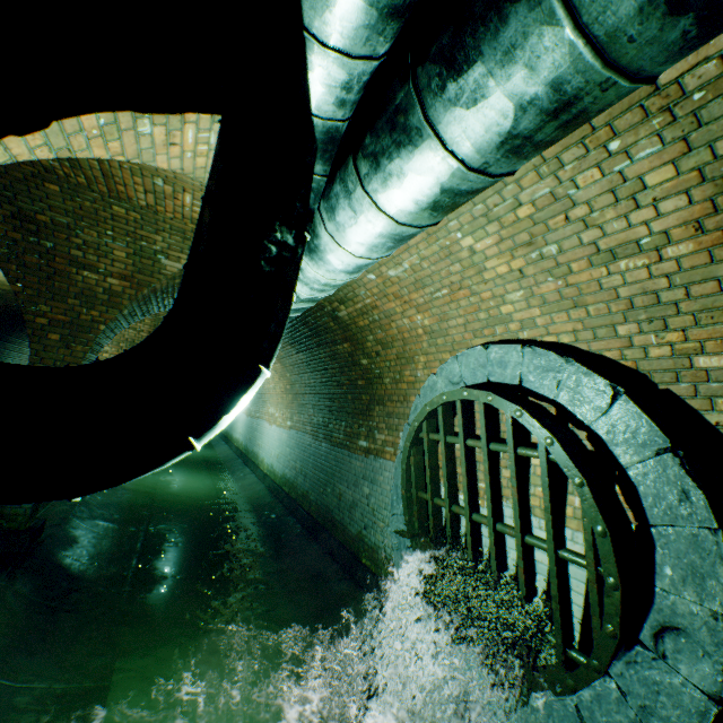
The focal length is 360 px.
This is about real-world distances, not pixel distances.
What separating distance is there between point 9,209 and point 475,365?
5.56 m

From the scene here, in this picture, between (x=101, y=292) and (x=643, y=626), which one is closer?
(x=643, y=626)

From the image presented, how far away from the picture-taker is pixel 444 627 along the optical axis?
3.69m

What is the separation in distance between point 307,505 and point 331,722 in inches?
200

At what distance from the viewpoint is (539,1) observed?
35.8 inches

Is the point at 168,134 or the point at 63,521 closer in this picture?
the point at 168,134

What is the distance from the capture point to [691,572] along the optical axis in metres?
2.11

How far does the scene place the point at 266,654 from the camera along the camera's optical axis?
4293 millimetres

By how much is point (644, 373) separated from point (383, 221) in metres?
2.23

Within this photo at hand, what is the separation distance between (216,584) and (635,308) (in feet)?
21.6

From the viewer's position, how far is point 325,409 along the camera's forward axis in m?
8.41

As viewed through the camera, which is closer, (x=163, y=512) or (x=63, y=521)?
(x=63, y=521)

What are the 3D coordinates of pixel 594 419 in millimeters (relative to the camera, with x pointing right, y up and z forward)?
(1739, -434, 2695)

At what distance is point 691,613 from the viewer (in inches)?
81.6

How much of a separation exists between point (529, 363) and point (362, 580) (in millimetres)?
4276

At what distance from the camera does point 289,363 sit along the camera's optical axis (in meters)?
10.1

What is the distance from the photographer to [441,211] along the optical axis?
68.1 inches

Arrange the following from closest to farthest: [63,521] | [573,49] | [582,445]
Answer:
[573,49]
[582,445]
[63,521]

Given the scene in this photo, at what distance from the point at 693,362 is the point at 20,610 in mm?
6524

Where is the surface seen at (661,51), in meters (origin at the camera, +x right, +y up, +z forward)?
(0.76, 0.79, 0.92)

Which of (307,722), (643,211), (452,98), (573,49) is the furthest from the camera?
(307,722)

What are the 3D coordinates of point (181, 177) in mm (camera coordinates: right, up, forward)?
(-1673, 1705, 3357)

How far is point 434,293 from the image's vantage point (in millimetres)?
4055
